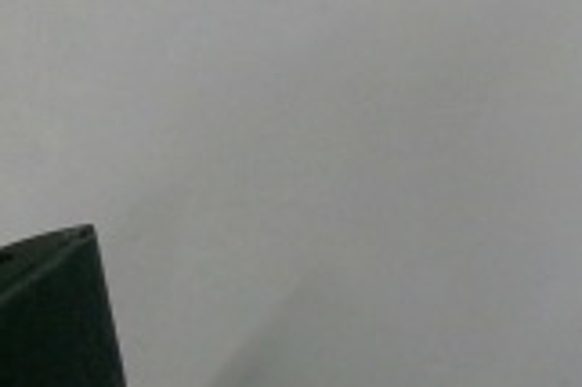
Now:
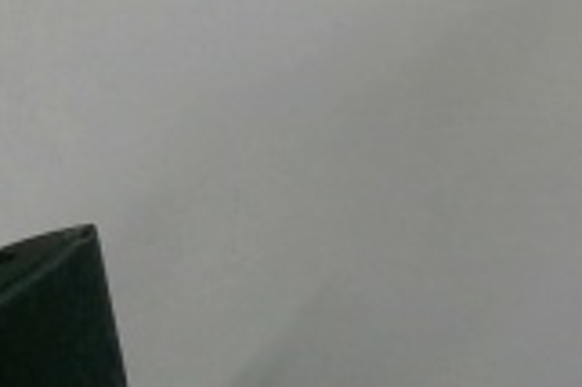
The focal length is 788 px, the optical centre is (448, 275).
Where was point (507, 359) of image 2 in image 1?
[504, 352]
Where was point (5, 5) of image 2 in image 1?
out of view
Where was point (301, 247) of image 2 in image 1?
[293, 240]
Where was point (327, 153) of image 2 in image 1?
[318, 143]
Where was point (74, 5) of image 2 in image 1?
out of view
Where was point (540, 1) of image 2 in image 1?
out of view
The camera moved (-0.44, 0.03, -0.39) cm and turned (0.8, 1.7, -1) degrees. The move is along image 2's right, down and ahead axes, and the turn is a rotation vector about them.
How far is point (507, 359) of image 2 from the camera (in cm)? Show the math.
Same point in image 1: (504, 352)
Lens distortion: small
Corrected for the turn = (504, 352) rotated by (-0.8, -1.7, 1) degrees = (479, 364)
Shift in x = 479 - 507 = -28 px
Pixels from centre = 479 - 448 = 31 px
Depth = (focal length * move right - pixels from centre * move ahead) / shift = (788 * (-0.44) - 31 * (-0.39)) / (-28) = (-346.72 - (-12.09)) / (-28) = -334.63 / (-28) = 12.0 cm
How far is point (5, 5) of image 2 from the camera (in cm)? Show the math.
Same point in image 1: out of view, so can't triangulate
Depth by eye ≈ 15.2 cm
